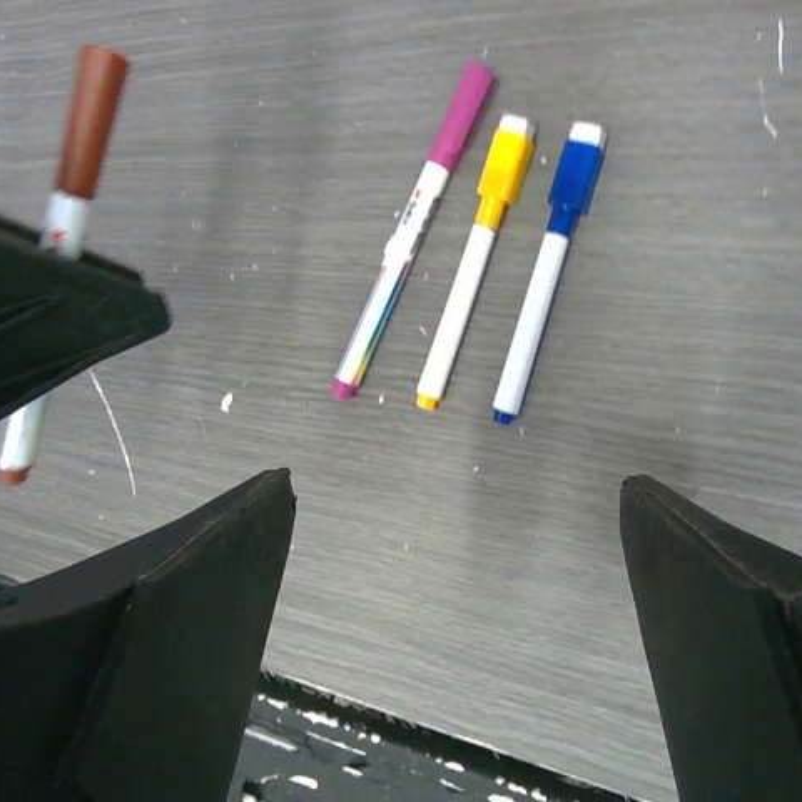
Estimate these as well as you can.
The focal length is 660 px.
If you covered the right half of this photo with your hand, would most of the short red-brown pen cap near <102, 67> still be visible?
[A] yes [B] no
[A]
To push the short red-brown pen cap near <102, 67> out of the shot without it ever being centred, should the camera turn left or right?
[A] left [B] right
[B]
